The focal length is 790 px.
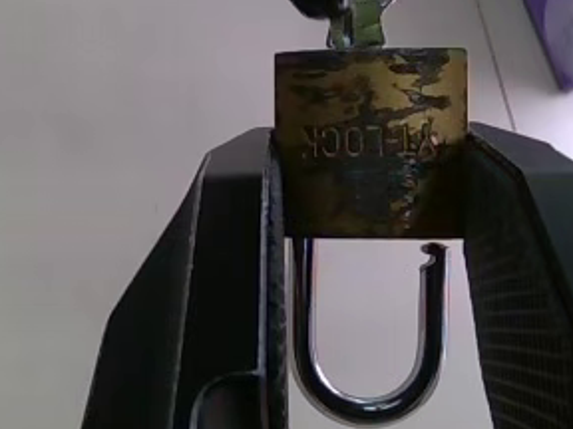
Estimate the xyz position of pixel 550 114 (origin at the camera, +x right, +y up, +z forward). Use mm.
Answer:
(99, 38, 298)

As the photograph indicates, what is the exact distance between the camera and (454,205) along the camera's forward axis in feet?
0.304

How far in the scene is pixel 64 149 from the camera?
168 mm

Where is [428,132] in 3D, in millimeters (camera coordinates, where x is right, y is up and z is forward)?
(16, 10, 92)

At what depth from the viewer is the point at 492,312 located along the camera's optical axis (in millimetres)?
85

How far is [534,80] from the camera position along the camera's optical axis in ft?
0.975

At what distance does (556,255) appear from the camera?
0.226ft

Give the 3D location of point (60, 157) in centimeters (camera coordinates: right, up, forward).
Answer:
(-4.9, 1.2, 16.8)

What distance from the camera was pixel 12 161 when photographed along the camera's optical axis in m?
0.161

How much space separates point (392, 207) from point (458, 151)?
1.0 cm

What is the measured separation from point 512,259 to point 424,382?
3.4cm

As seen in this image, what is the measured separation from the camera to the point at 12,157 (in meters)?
0.161

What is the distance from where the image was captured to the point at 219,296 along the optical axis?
0.067 meters

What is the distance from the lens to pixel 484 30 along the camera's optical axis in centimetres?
28.8
